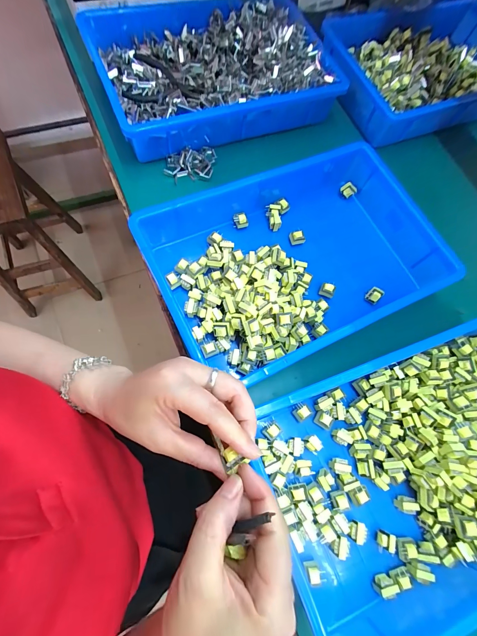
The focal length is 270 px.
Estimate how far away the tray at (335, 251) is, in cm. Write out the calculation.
Edge pixels: (170, 312), (407, 194)
True span ~ 36.2 cm
Apparent span = sqrt((407 - 170)**2 + (312 - 194)**2) = 265 px
Depth = focal length * true span / apparent span = 270 * 36.2 / 265 = 36.9 cm
